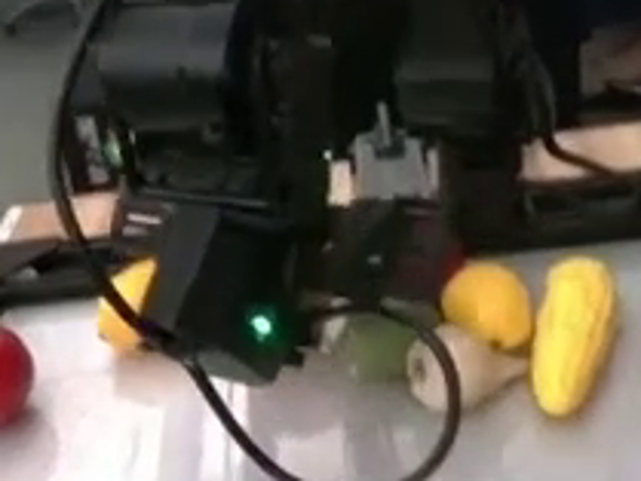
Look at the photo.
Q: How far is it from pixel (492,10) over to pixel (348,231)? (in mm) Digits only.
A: 170
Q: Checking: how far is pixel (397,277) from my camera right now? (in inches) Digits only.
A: 21.3
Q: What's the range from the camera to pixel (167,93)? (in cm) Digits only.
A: 39.2
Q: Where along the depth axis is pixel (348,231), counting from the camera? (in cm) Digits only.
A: 55.6
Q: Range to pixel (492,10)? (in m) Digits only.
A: 0.632
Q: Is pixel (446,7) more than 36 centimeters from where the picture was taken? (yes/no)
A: yes
